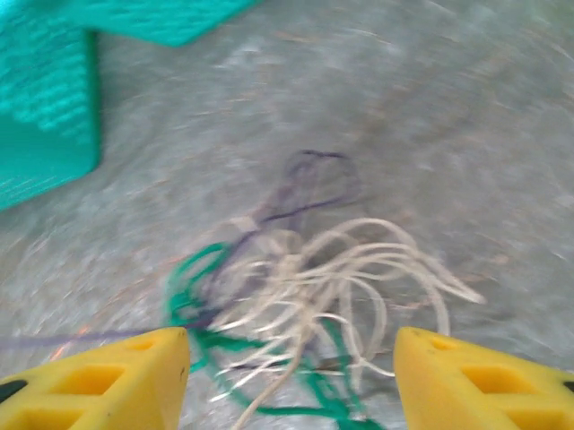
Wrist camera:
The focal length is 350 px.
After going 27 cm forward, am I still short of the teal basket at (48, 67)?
no

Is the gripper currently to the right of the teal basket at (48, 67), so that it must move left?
yes

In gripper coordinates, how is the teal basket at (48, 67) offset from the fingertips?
left: 15.8 cm / up: 5.8 cm / forward: 17.6 cm

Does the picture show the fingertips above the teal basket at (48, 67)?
no

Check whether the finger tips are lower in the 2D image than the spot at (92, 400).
no

